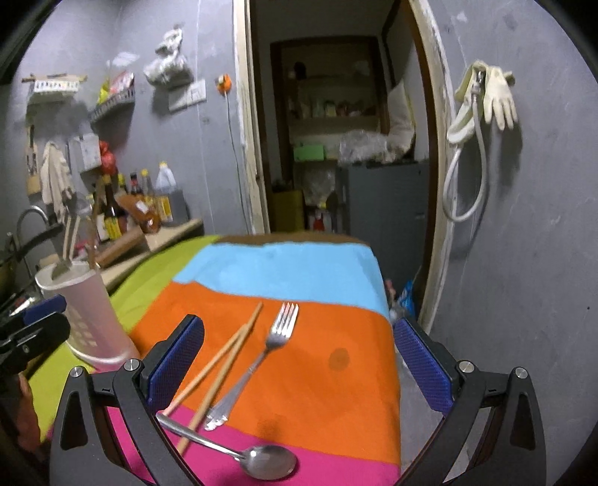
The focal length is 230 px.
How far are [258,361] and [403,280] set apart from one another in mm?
1208

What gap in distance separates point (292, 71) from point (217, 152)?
59.08 inches

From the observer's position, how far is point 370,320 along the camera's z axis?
0.866ft

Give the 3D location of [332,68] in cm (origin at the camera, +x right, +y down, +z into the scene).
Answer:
(31.8, -159.7, 154.7)

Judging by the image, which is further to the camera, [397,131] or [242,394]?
[397,131]

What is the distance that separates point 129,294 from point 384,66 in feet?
7.14

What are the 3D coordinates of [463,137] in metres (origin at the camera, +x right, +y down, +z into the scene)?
(0.501, -0.336, 0.495)

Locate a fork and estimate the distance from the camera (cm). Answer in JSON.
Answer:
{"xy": [262, 355], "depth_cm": 23.2}

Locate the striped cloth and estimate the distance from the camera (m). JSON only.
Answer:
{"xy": [348, 378], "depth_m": 0.194}

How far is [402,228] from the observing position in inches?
44.70

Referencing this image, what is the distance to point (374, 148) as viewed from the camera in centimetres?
108.1

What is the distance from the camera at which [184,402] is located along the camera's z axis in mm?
169

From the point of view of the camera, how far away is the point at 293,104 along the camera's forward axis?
5.615 ft

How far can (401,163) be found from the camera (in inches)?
40.25

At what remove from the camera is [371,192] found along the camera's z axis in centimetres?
107.0

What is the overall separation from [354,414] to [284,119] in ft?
6.62

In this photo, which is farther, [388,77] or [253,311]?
[388,77]

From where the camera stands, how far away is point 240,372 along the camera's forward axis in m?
0.21

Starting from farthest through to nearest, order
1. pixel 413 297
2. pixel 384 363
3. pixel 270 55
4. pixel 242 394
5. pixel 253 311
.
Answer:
pixel 270 55
pixel 413 297
pixel 253 311
pixel 384 363
pixel 242 394

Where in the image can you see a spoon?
[258,462]
